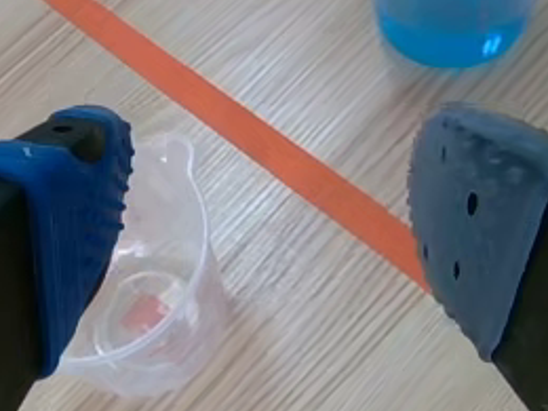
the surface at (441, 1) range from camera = 37 cm
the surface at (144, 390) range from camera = 35 cm
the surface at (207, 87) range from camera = 43 cm
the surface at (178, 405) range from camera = 36 cm
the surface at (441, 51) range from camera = 40 cm
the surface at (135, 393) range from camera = 35 cm
